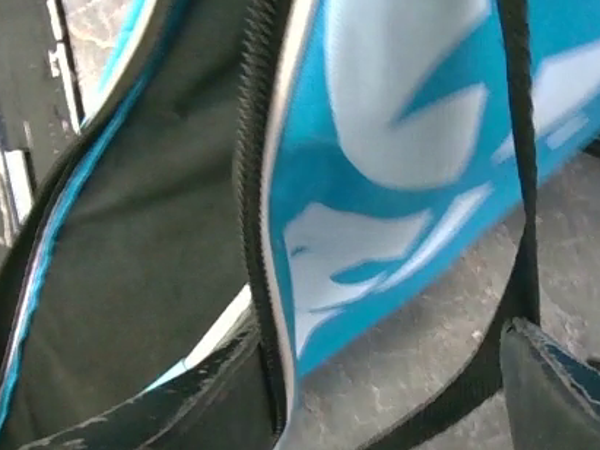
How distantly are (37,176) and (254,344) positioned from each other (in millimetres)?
358

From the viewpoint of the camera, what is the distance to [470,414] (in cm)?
33.7

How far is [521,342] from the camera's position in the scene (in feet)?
0.414

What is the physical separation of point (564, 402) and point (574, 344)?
24.3 centimetres

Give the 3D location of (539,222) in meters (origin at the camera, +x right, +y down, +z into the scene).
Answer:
(0.124, -0.001, 0.313)

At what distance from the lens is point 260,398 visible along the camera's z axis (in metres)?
0.131

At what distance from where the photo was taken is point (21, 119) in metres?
0.443

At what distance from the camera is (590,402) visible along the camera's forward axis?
0.086 metres

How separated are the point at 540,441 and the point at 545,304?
22.2 centimetres

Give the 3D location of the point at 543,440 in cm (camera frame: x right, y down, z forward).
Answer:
(4.4, 3.9, 10.7)

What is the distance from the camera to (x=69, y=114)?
1.405 feet

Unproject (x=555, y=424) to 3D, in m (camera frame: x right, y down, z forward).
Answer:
(0.043, 0.033, 0.099)

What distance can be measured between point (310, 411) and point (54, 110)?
0.818ft

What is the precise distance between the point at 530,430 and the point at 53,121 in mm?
389

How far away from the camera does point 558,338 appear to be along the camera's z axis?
31.4 cm

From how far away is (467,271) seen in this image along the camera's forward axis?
331 mm

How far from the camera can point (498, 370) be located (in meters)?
0.329
